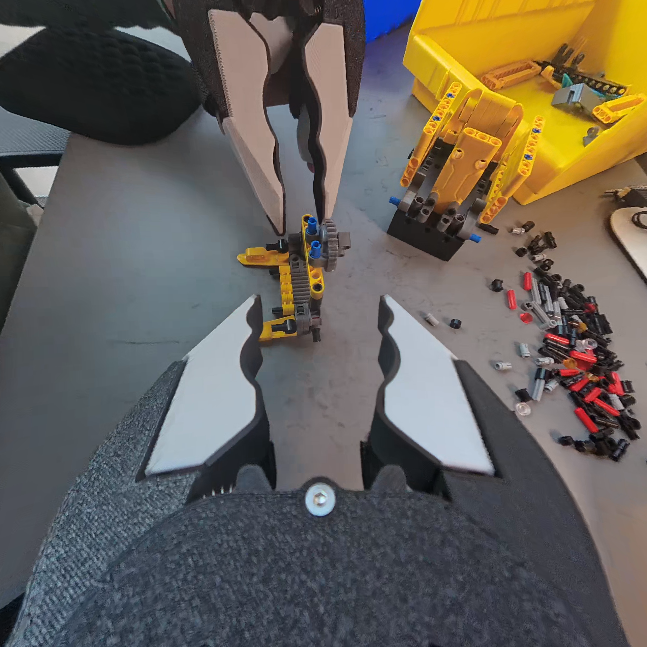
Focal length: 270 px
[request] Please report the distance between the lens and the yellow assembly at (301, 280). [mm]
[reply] 170 mm
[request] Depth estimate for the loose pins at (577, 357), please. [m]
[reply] 0.197 m
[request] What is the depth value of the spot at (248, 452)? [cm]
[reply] 6.9 cm
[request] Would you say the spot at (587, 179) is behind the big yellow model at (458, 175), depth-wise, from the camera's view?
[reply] yes
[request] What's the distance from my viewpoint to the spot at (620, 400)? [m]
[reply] 0.191 m
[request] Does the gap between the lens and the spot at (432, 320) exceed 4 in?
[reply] yes
